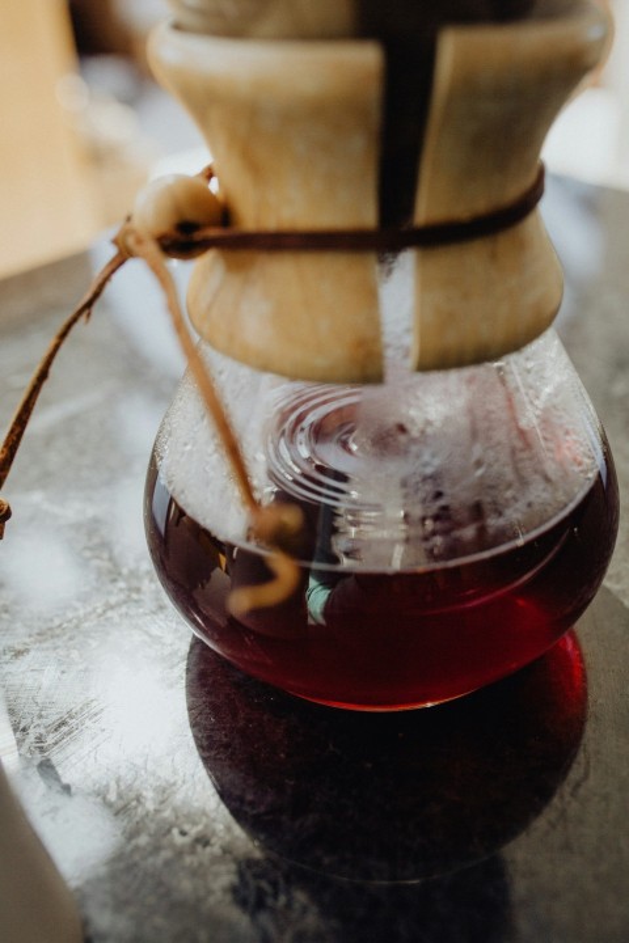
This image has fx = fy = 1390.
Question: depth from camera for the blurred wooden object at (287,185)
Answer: 32cm

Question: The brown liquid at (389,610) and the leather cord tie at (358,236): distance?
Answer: 9cm

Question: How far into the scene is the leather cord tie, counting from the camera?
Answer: 32cm

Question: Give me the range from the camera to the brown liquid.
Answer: 34cm

